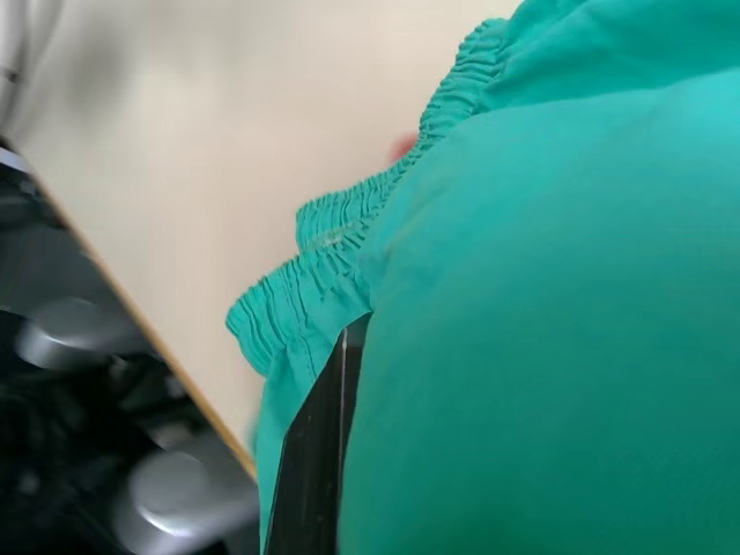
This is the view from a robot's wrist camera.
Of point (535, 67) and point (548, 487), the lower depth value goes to point (548, 487).
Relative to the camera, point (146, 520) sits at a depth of 14.4 inches.
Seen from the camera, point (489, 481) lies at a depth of 2.4 inches.
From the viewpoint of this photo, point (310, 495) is 2.4 inches away.
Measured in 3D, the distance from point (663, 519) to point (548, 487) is 0.5 inches.
